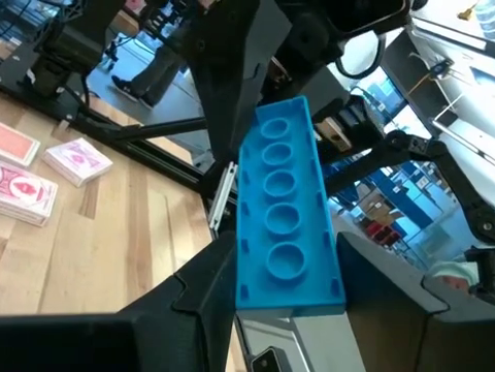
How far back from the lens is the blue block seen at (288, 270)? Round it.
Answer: The camera is 11 centimeters from the blue block seen at (288, 270).
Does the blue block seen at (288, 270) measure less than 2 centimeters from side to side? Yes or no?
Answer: No.
